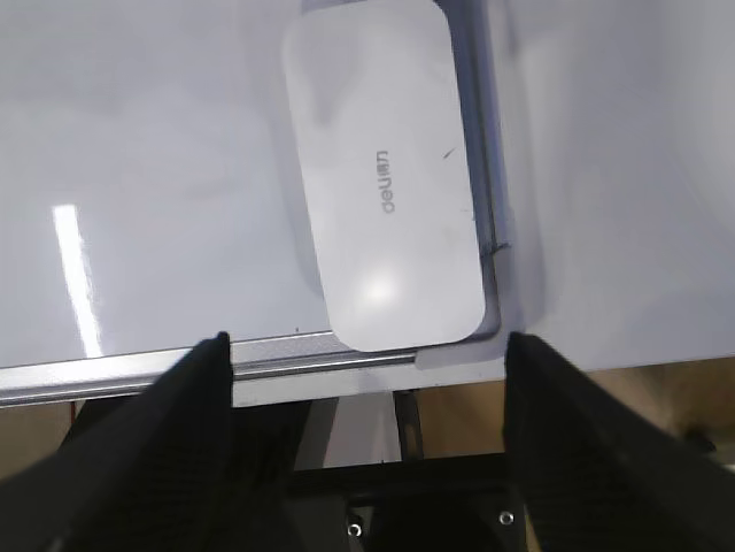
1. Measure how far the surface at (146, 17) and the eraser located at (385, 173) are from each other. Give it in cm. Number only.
12.2
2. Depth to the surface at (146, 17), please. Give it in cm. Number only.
23.4
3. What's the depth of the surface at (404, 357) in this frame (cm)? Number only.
25.1
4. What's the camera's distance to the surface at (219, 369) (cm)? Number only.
11.3
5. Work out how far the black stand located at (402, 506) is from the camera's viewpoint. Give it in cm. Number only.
27.0
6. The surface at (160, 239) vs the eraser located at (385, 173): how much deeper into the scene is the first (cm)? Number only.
4.6
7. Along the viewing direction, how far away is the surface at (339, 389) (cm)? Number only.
27.0
